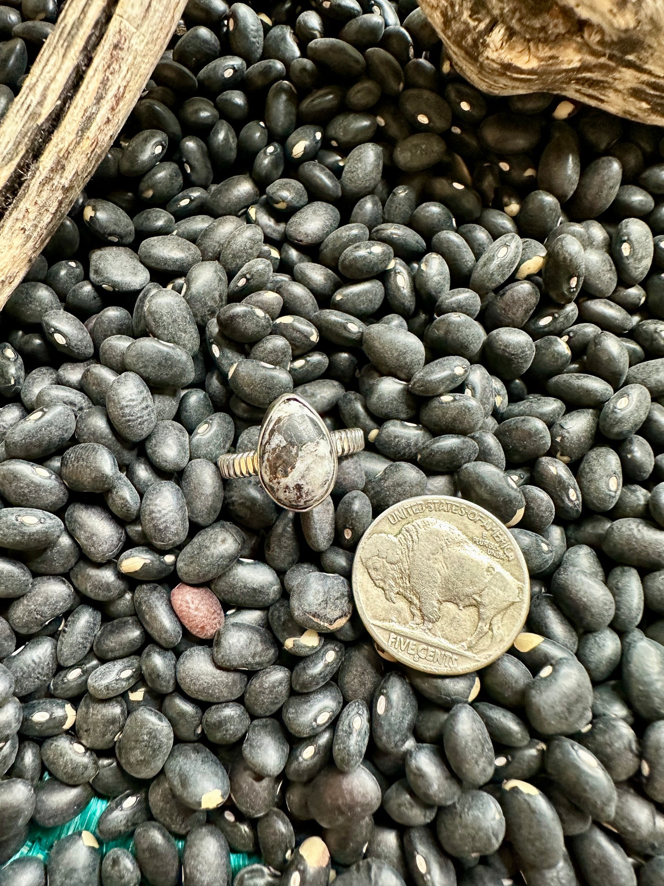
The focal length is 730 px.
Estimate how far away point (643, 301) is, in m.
0.107
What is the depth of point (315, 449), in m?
0.083
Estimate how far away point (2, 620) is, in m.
0.084
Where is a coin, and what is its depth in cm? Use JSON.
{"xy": [441, 584], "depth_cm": 8.7}
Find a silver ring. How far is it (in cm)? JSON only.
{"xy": [293, 454], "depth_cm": 8.2}
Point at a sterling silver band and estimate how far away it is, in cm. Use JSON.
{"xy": [251, 458], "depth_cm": 8.6}
